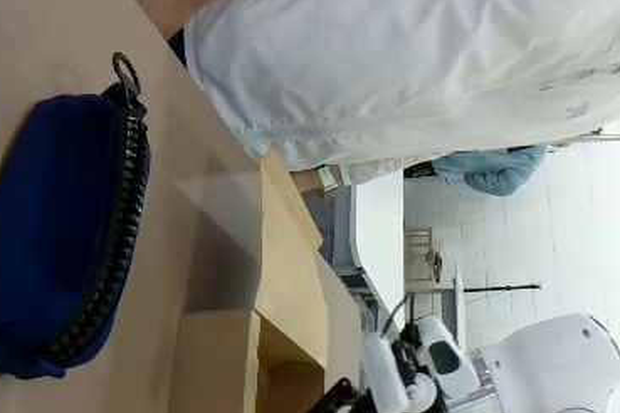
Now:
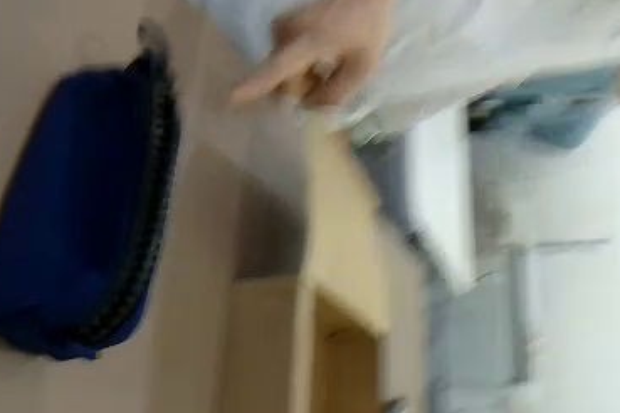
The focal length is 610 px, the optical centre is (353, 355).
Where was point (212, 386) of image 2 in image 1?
out of view
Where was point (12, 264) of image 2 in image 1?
out of view
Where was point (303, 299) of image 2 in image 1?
[253, 332]
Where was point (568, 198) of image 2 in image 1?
[500, 244]
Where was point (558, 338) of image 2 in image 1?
hidden
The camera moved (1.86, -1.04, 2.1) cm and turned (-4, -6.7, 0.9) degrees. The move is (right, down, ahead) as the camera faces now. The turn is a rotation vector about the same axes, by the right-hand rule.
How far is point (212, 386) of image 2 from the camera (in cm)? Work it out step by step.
In image 1: out of view, so can't triangulate
Depth by eye ~ 57.4 cm
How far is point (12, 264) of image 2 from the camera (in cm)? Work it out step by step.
In image 1: out of view, so can't triangulate
Depth by eye ~ 32.4 cm
